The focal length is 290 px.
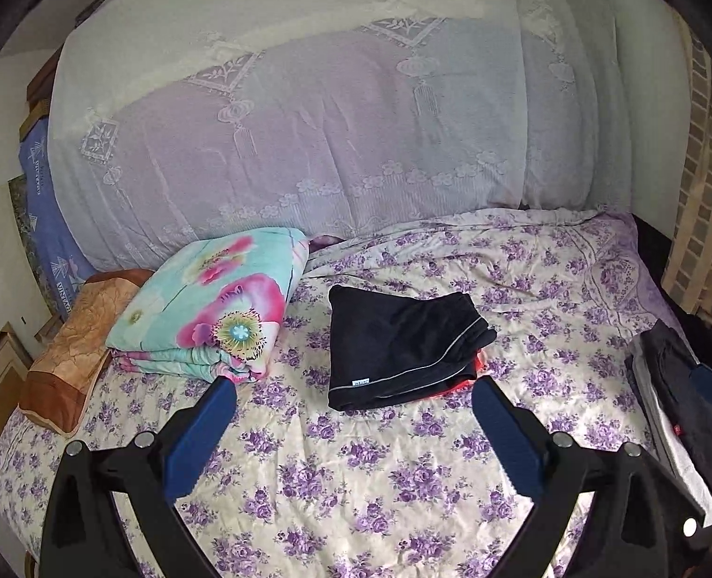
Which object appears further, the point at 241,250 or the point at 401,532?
the point at 241,250

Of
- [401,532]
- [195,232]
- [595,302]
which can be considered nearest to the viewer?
[401,532]

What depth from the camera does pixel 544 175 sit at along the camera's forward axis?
59.0 cm

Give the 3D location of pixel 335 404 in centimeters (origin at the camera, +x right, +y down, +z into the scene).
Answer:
(-3.0, 17.0, 40.2)

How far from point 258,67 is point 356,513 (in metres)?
0.885

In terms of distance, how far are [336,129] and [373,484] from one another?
710 millimetres

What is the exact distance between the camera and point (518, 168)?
1.921 ft

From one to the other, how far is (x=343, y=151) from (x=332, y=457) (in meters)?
0.641

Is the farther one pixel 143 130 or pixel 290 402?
pixel 143 130

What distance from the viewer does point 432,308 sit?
47.9cm

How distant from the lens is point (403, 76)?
20.71 inches

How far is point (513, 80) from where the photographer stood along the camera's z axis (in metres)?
0.472

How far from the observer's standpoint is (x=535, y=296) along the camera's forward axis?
581mm

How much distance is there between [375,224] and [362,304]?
0.309 metres

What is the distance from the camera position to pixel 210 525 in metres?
0.261

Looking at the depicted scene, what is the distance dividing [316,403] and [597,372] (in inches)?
20.83

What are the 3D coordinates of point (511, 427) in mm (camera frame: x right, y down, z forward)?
(51, 44, 76)

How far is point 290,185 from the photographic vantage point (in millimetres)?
699

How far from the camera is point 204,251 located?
70.9cm

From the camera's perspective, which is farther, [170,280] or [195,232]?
[195,232]

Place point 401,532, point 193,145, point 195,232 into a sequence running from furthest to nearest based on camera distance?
point 195,232 > point 193,145 > point 401,532

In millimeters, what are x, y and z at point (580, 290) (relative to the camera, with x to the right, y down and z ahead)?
(556, -1, 560)

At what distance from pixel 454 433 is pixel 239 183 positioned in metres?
0.737
